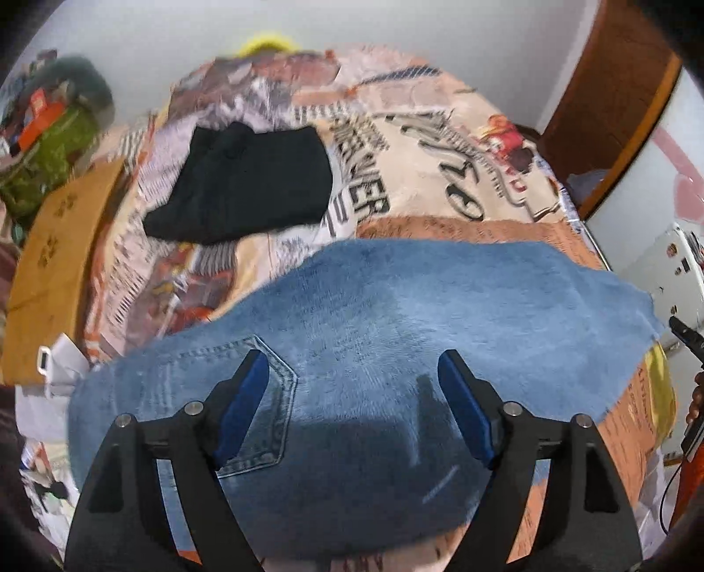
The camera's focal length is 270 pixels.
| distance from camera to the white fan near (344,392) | White fan not found |
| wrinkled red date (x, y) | Can't see any wrinkled red date |
| depth offset the point at (482,108) relative to the point at (470,307) | 26 cm |
| the point at (324,507) vs the point at (555,266) closest | The point at (324,507) |
